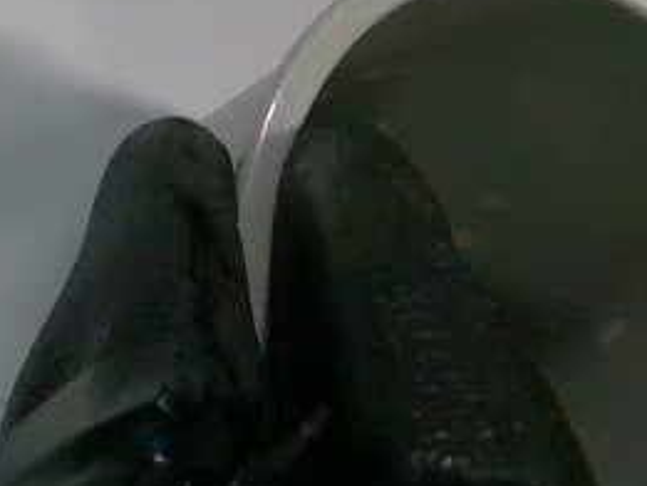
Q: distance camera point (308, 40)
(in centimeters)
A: Roughly 9.8 cm.
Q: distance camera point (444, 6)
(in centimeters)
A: Roughly 10.7 cm.
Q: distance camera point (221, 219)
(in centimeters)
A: Roughly 7.5 cm.
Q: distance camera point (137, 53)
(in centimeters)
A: Roughly 18.0 cm.
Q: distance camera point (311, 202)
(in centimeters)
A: Roughly 7.8 cm.
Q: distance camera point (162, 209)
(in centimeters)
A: Roughly 7.3 cm.
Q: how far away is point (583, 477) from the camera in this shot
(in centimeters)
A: 7.0 cm.
